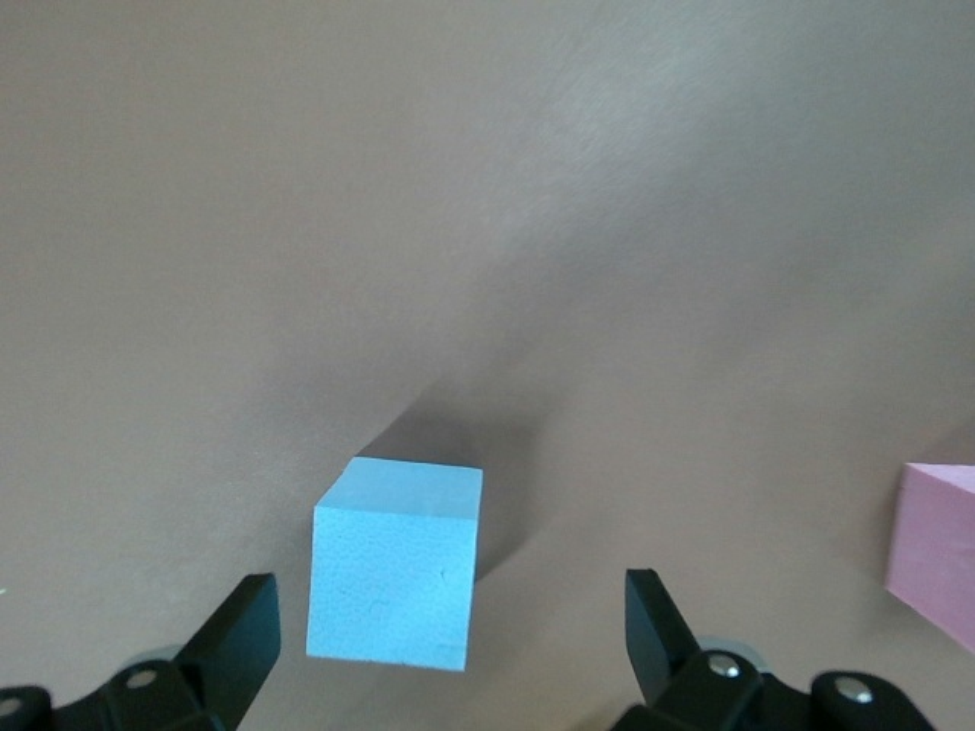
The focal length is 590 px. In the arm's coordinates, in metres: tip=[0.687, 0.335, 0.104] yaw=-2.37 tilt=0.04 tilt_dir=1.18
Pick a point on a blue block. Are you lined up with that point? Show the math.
Blue block: pixel (393, 541)
Where the gripper would land: (466, 507)
Offset right in the picture ≈ -0.026 m
Offset up in the picture ≈ -0.010 m
Picture right, in the arm's axes = (cos(yaw), sin(yaw)) = (cos(-2.37), sin(-2.37)) = (-0.717, -0.697)
Picture up, in the arm's axes = (-sin(yaw), cos(yaw)) = (0.697, -0.717)
Move = offset right × picture right + offset up × picture up = -0.026 × (-0.717, -0.697) + (-0.010) × (0.697, -0.717) = (0.012, 0.025) m
Target = tip + move = (0.687, 0.335) + (0.012, 0.025) = (0.699, 0.360) m
Distance to move = √(0.012² + 0.025²) = 0.028 m
Lined up (within 0.02 m)? 0.028 ≥ 0.02, so no
